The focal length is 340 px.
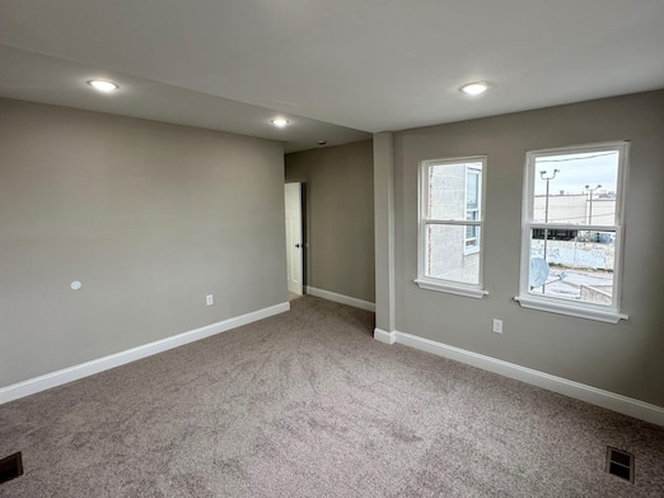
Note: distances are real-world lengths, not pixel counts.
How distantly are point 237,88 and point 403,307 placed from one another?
110 inches

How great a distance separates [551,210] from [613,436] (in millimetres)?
1649

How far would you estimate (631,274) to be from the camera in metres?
2.41

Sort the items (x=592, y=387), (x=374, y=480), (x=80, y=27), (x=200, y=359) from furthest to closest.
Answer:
(x=200, y=359)
(x=592, y=387)
(x=374, y=480)
(x=80, y=27)

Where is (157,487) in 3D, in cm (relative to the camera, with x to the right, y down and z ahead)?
(-100, 135, 208)

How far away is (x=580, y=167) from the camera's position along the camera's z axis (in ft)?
8.49

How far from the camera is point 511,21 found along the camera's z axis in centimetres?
133

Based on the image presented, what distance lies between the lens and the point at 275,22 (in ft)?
4.47

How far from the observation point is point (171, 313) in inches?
155

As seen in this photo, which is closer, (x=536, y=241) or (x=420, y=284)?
(x=536, y=241)

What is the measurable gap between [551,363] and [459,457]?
128 cm

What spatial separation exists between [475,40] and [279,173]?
11.6ft

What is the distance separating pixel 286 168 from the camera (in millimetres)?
6033

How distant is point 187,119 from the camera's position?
3491 mm

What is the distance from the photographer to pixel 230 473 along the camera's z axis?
7.10 ft

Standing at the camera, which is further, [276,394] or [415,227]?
[415,227]

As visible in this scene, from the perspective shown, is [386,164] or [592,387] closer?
[592,387]

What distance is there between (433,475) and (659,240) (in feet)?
7.17

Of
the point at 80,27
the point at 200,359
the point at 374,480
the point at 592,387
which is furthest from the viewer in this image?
the point at 200,359

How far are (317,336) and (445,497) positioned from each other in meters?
2.39

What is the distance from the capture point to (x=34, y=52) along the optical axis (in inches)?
73.7

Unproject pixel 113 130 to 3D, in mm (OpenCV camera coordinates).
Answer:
(-2108, -1159, 3341)

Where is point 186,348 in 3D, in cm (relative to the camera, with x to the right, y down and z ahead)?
(-161, 109, 394)
